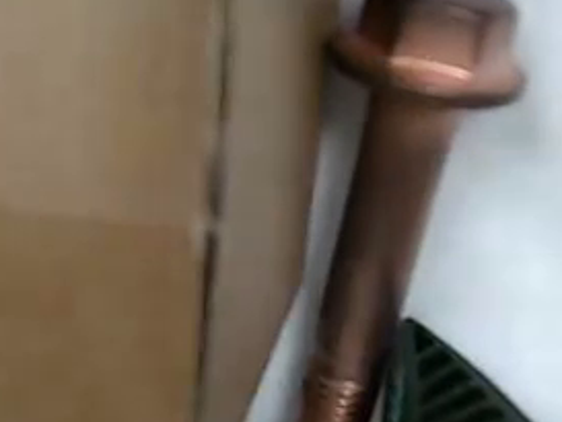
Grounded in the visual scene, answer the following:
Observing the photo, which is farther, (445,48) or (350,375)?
(350,375)

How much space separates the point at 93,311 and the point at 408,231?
0.037 m

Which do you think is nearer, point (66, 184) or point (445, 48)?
point (445, 48)

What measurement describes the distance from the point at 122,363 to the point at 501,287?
0.164 feet

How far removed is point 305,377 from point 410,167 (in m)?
0.033

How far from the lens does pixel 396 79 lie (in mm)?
93

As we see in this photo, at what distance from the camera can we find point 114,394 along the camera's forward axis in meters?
0.086

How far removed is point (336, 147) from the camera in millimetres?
116

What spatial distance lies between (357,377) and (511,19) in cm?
4.7

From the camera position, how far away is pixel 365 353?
11.5cm

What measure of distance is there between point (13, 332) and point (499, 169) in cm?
5.9

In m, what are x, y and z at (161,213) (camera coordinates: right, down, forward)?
(-0.015, 0.000, 0.119)

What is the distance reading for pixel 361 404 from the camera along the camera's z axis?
4.64 inches

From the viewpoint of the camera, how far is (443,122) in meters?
0.102

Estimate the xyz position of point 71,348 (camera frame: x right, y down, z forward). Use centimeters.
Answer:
(-2.1, 1.4, 9.3)

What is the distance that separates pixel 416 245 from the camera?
11.1 centimetres

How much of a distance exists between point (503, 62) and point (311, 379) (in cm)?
4.7

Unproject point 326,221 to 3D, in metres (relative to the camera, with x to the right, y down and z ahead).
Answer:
(0.006, 0.001, 0.119)

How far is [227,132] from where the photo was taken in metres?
0.071

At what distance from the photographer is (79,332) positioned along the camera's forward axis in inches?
3.78
